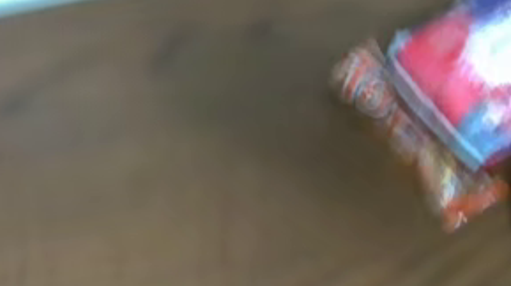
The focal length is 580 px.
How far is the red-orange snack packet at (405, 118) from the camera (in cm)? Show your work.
Actual size ≈ 16.8 cm
Endpoints: (351, 51), (480, 212)
Size in pixels = √((480 − 351)² + (212 − 51)²) = 206 px
Depth = focal length × actual size ÷ size in pixels = 580 × 16.8 ÷ 206 = 47.3 cm
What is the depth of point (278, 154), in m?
0.476
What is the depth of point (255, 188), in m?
0.466
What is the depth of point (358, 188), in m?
0.467
